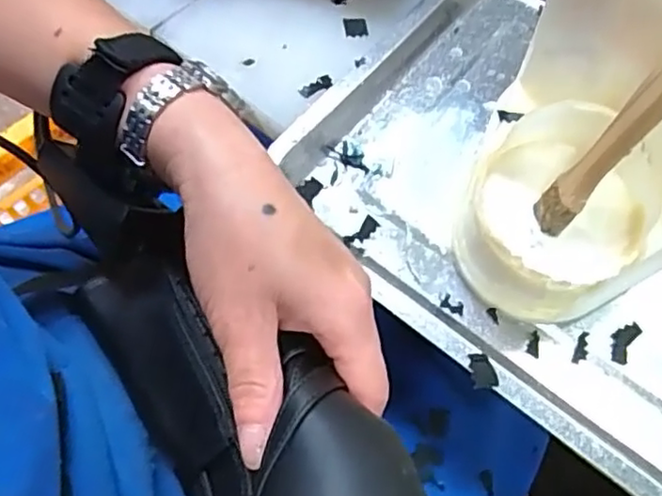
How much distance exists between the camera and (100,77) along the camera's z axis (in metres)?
0.260

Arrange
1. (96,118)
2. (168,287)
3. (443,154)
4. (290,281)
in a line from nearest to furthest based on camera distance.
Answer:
(290,281) < (96,118) < (168,287) < (443,154)

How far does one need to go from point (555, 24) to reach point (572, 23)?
11 mm

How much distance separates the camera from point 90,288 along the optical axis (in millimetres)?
330

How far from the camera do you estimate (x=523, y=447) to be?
43.6 centimetres

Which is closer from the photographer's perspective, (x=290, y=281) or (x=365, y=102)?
(x=290, y=281)

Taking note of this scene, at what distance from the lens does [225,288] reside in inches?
9.40

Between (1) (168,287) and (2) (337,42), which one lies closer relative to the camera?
(1) (168,287)

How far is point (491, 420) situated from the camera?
1.392ft

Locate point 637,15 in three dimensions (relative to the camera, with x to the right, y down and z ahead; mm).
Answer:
(135, -102, 266)

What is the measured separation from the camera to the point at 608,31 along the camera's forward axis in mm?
288

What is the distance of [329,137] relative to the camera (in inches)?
15.79

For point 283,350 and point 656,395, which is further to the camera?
point 656,395

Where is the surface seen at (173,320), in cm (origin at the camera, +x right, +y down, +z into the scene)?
(-7.1, 3.1, 30.0)

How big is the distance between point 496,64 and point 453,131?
64 millimetres

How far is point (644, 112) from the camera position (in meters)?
0.263

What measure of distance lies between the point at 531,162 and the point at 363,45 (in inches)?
5.96

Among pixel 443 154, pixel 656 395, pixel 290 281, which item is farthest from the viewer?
pixel 443 154

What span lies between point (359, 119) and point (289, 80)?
6.0 cm

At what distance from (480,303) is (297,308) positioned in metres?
0.154

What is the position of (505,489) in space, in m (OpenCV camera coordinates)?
(0.109, 0.147, 0.418)

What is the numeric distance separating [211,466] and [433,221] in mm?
184

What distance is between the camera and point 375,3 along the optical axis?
44.8cm
